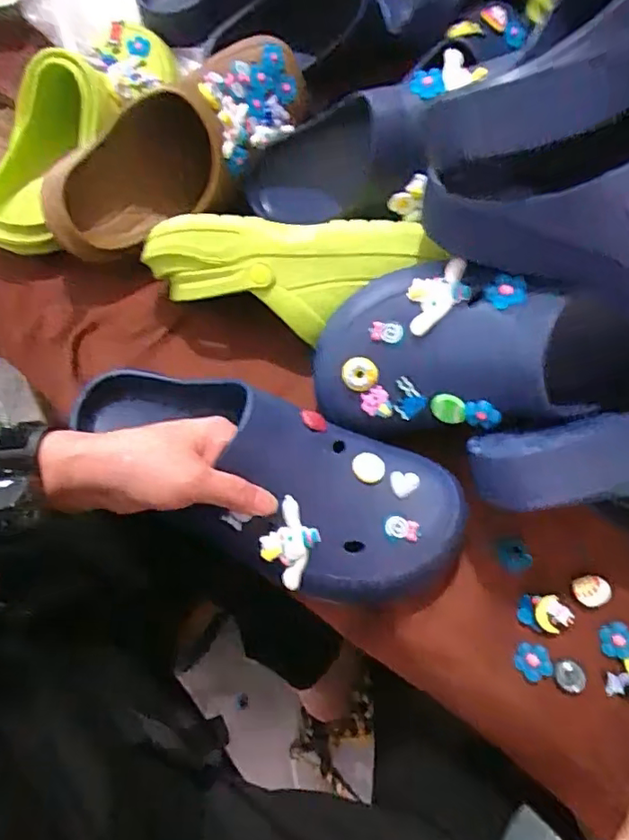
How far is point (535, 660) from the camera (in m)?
0.41
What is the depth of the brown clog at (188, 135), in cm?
52.2
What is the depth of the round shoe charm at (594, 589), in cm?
42.3
